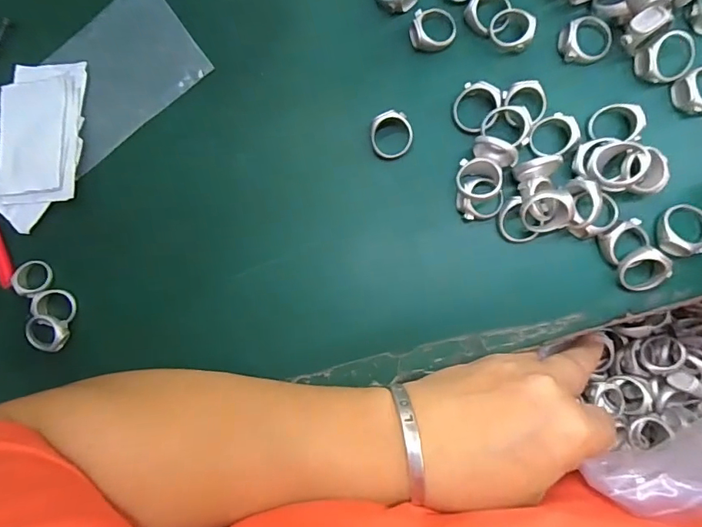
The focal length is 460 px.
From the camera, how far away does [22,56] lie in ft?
0.947

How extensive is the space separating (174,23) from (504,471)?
12.06 inches

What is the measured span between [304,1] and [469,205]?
16.1 cm

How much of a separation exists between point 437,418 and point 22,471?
0.171m

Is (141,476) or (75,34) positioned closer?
(141,476)

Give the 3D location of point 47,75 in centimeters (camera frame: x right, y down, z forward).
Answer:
(-19.6, -12.1, 28.1)

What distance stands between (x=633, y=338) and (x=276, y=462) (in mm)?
252

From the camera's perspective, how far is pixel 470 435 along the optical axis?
0.205 meters

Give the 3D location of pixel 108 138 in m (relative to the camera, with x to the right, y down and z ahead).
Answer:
(-0.153, -0.079, 0.277)

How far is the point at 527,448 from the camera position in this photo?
0.204m

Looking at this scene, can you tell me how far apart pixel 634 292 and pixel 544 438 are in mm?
97

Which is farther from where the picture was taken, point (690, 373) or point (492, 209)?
point (690, 373)

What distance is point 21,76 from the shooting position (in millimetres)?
283

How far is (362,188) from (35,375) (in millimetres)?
243

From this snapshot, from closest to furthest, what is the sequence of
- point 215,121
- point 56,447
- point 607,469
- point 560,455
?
point 56,447 → point 560,455 → point 607,469 → point 215,121

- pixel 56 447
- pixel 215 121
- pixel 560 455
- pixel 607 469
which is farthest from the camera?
pixel 215 121

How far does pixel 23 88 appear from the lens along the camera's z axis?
11.01 inches

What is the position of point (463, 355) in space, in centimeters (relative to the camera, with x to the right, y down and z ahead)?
(6.0, 5.0, 25.7)

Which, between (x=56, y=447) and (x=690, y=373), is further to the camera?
(x=690, y=373)

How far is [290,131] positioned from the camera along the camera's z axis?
0.903 ft

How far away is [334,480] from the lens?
0.666 feet

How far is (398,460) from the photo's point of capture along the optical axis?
0.202 meters

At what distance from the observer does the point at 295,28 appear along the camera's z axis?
0.280m
